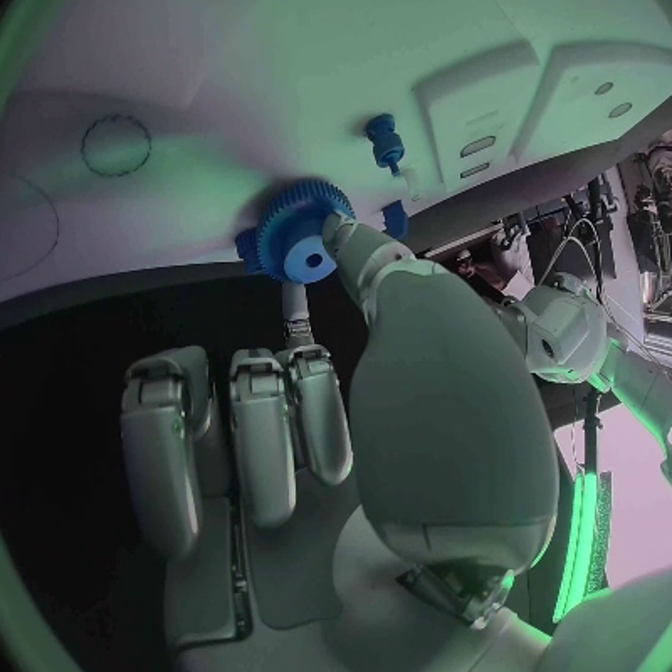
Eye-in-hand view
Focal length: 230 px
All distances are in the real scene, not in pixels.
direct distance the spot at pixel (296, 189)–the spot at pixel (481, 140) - 11 cm.
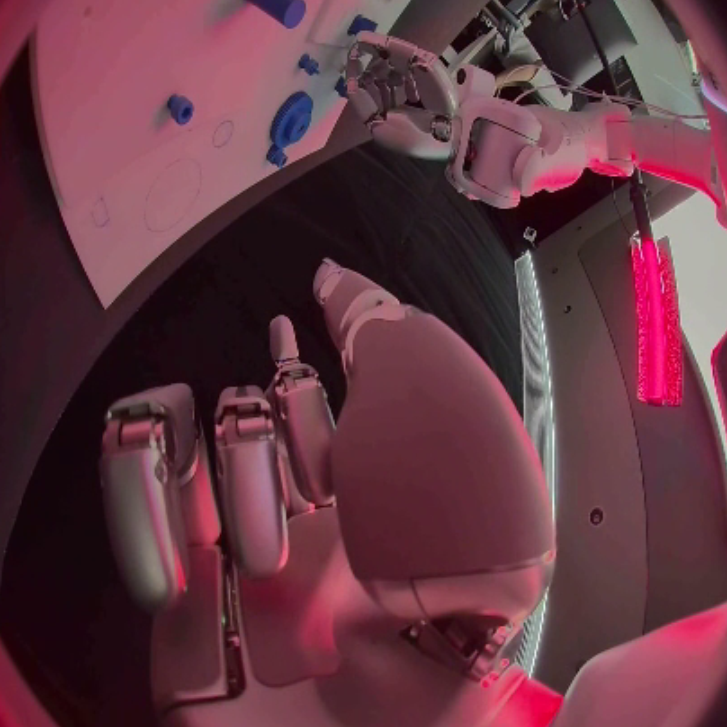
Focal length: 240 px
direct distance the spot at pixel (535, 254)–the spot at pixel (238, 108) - 315 cm.
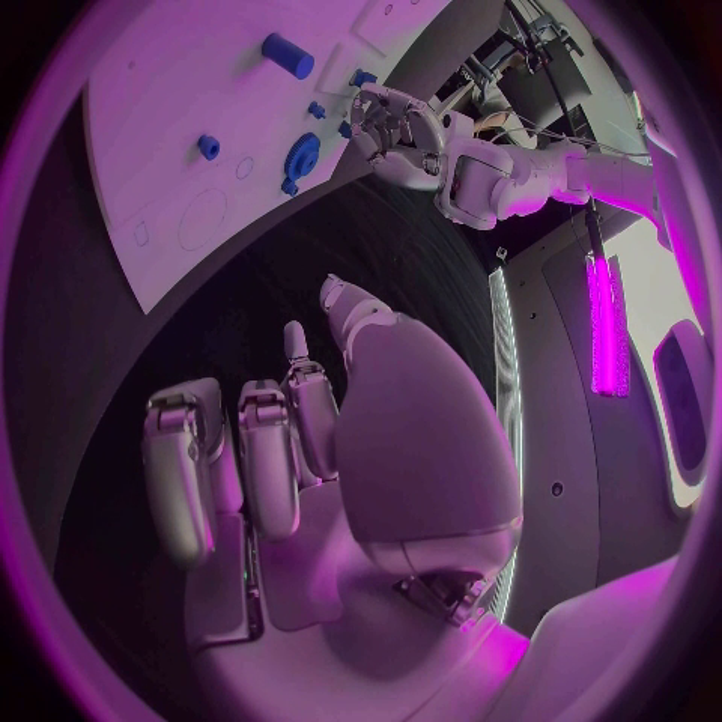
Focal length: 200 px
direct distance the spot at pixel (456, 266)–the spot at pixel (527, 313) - 90 cm.
